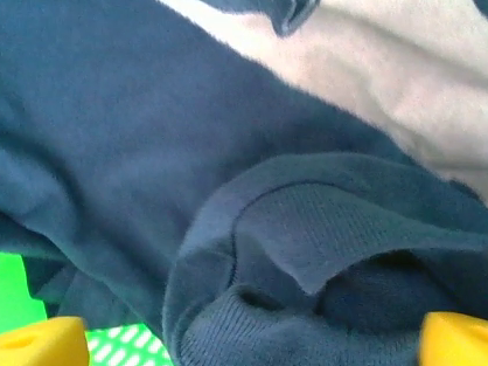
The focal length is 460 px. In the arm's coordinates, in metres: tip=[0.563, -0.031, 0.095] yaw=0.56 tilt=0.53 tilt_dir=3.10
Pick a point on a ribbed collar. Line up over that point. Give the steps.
Ribbed collar: at (344, 350)
Where the gripper would land: (252, 338)
Error right in the picture ≈ 0.017 m
Error up in the picture ≈ -0.003 m
Picture right, in the arm's axes = (cos(yaw), sin(yaw)) = (cos(0.56), sin(0.56)) = (0.847, 0.531)
Picture up, in the arm's axes = (-sin(yaw), cos(yaw)) = (-0.531, 0.847)
Move = error right * picture right + error up * picture up = 0.017 * (0.847, 0.531) + (-0.003) * (-0.531, 0.847) = (0.016, 0.006) m
Target = tip + move = (0.563, -0.031) + (0.016, 0.006) = (0.579, -0.025) m
Length of the move = sqrt(0.016^2 + 0.006^2) = 0.017 m
Already lined up (within 0.02 m)? 0.017 < 0.02, so yes
